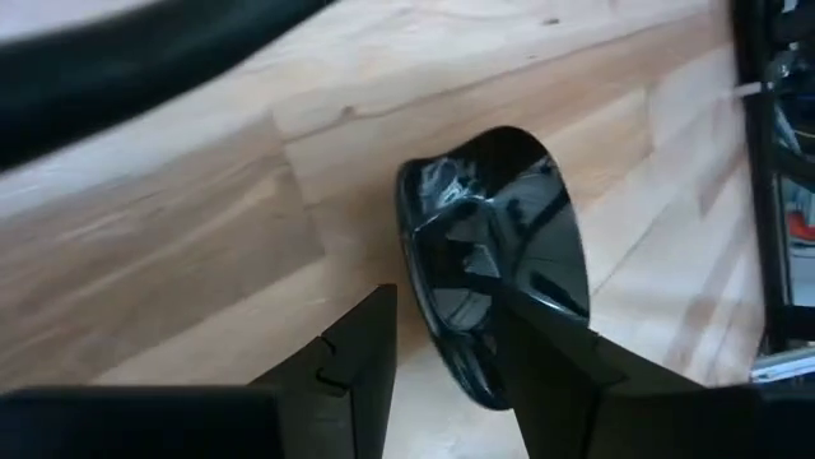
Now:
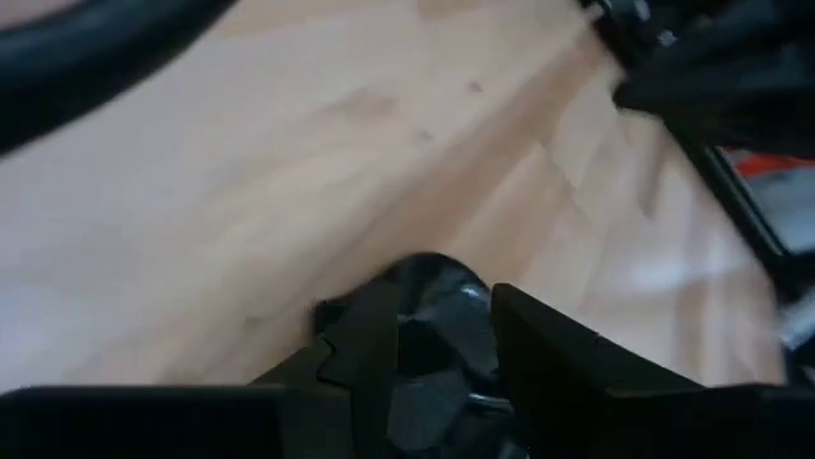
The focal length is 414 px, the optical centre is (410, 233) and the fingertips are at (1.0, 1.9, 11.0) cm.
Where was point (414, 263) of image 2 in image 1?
[509, 135]
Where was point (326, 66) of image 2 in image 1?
out of view
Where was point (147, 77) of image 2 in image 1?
out of view
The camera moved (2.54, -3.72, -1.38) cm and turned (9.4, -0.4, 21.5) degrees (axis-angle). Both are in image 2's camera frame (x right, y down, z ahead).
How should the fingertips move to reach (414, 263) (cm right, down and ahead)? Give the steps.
Same point in image 1: (509, 135)
Lens distortion: small
Corrected for the turn = (509, 135) rotated by (-9.4, 0.4, -21.5) degrees = (480, 174)
Shift in y = 174 - 263 = -89 px
Pixels from centre = 174 - 233 = -59 px
Depth = (focal length * move down - pixels from centre * move ahead) / shift = (414 * (-3.72) - (-59) * (-1.38)) / (-89) = (-1540.08 - 81.42) / (-89) = -1621.5 / (-89) = 18.2 cm
Right of the camera = (x - centre x) * depth / focal length = (414 - 410) * 18.2 / 414 = 0.2 cm
Down from the camera = (y - centre y) * depth / focal length = (263 - 233) * 18.2 / 414 = 1.3 cm
Offset = (right, down, depth) - fingertips = (0.2, 1.3, 18.2) - (1.0, 1.9, 11.0) = (-0.8, -0.6, 7.2) cm
If I closed now, would that point be between the fingertips? no
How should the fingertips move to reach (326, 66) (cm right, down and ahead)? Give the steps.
Same point in image 1: out of view, so can't triangulate
Depth ~ 20.6 cm
Right of the camera = (x - centre x) * depth / focal length = (326 - 410) * 20.6 / 414 = -4.2 cm
Down from the camera = (y - centre y) * depth / focal length = (66 - 233) * 20.6 / 414 = -8.3 cm
Offset = (right, down, depth) - fingertips = (-4.2, -8.3, 20.6) - (1.0, 1.9, 11.0) = (-5.2, -10.2, 9.6) cm
If I closed now, would that point be between the fingertips? no
